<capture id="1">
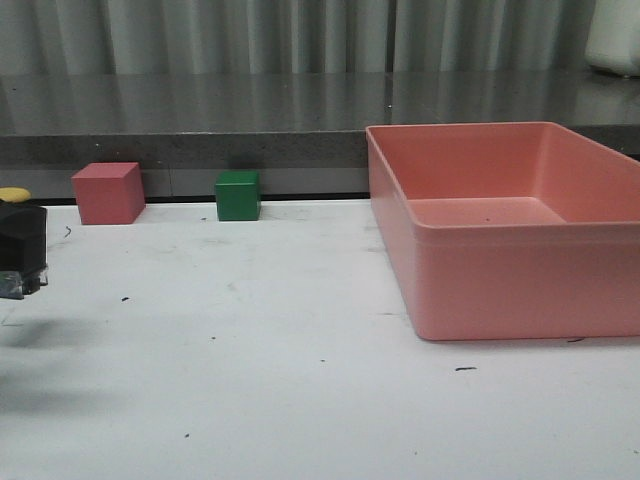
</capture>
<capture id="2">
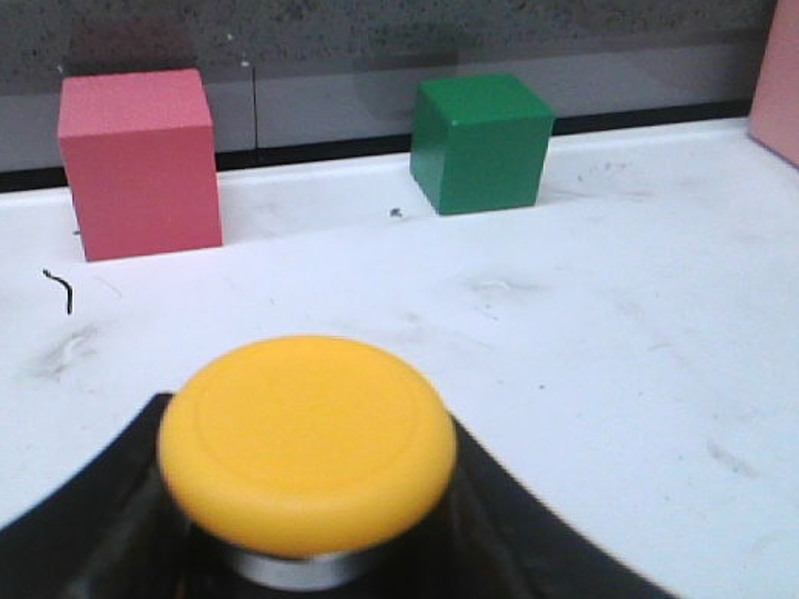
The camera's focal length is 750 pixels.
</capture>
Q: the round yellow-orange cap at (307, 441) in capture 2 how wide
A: 0.037 m.
